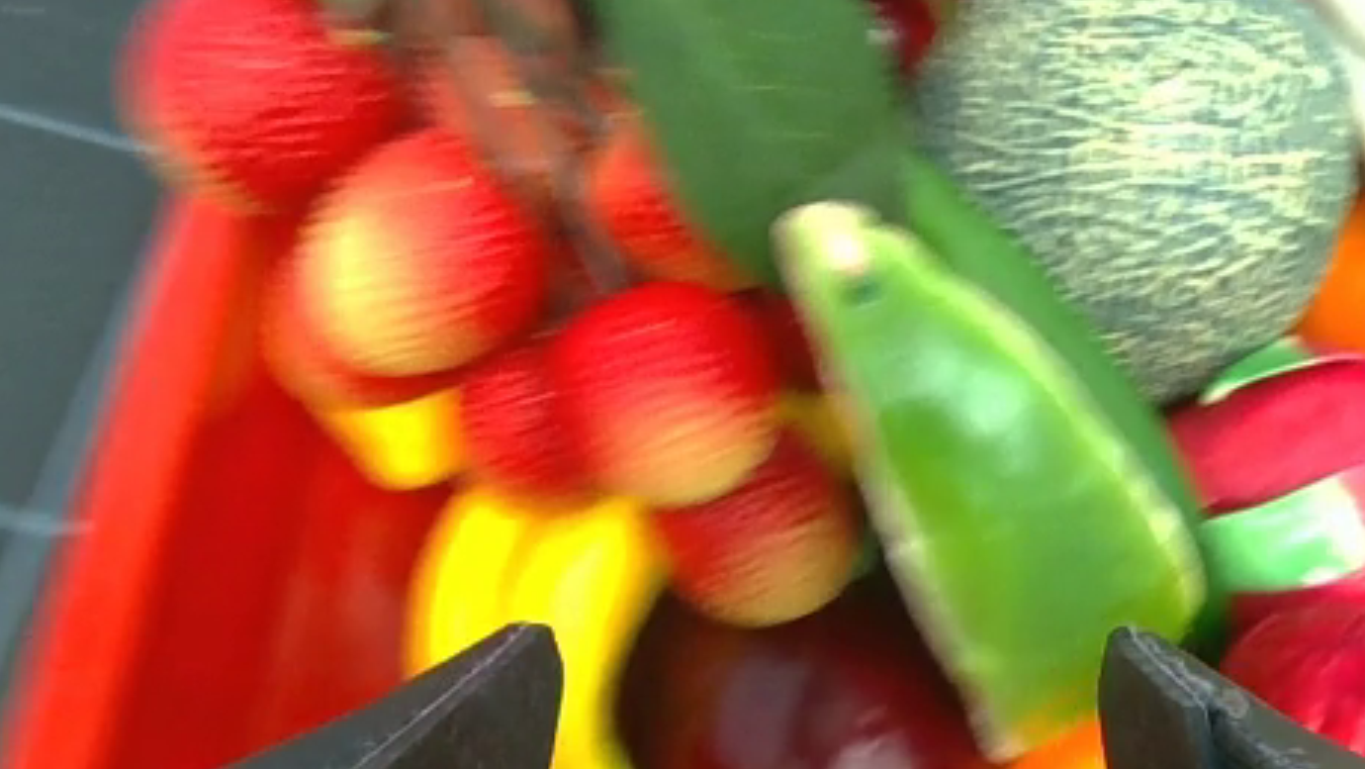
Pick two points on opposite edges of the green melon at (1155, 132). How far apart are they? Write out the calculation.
Actual size ≈ 8.5 cm
Edge pixels: (1027, 248), (1301, 2)
Apparent size = √((1301 - 1027)² + (248 - 2)²) = 368 px
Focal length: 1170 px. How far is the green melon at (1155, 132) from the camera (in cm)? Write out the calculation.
Depth = focal length · actual size / apparent size = 1170 · 8.5 / 368 = 27.0 cm
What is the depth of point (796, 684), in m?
0.229
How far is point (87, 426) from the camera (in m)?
0.284
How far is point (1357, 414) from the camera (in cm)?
26.7
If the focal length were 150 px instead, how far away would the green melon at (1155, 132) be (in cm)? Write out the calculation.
Depth = focal length · actual size / apparent size = 150 · 8.5 / 368 = 3.5 cm
